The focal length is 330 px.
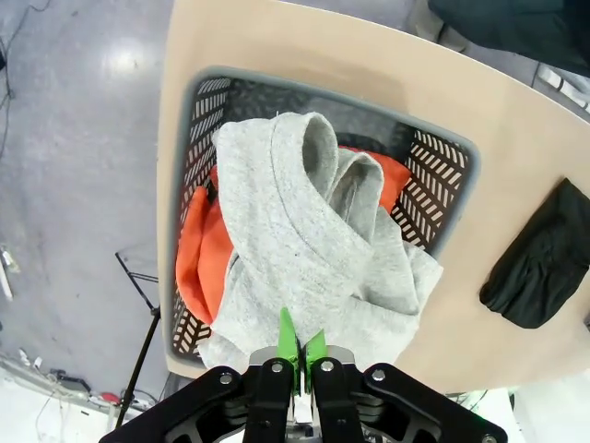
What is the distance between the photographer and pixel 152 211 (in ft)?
4.476

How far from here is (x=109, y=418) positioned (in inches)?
88.50

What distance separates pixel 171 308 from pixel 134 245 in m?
1.313

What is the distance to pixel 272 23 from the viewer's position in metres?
0.287

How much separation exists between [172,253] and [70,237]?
5.090 ft

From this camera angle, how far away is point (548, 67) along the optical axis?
1004 millimetres

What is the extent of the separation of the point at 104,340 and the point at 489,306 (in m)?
2.134

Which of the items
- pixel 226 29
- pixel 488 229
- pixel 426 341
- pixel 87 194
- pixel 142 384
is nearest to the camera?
pixel 226 29

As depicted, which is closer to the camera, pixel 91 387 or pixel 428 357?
pixel 428 357

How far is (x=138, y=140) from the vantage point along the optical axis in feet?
3.958

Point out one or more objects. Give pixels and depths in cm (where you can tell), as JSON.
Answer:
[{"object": "grey sweatshirt", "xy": [295, 240]}, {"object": "basket", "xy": [433, 167], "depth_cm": 28.6}, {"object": "orange hoodie", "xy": [198, 267], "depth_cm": 26.9}]

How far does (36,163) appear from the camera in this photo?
1.224 metres

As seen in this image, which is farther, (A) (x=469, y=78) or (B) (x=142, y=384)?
(B) (x=142, y=384)

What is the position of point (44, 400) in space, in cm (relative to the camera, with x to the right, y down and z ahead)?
(-221.6, 157.6, 205.7)

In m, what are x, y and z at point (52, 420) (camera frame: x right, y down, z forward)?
(-2.079, 1.698, 1.946)

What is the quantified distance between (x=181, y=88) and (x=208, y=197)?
12.0cm

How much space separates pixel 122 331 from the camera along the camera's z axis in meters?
1.760

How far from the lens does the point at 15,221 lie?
137.5cm
